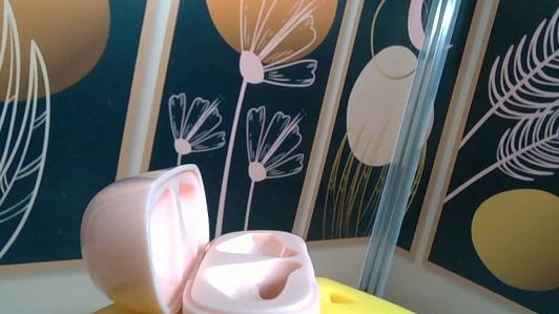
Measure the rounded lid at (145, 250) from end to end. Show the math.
Physical span ≈ 2.3 cm
Endpoints: (145, 173), (145, 312)
Span in the image = 312 − 173 = 139 px
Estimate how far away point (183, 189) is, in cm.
8.6
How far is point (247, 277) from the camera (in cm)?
7.1
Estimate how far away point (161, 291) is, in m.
0.063
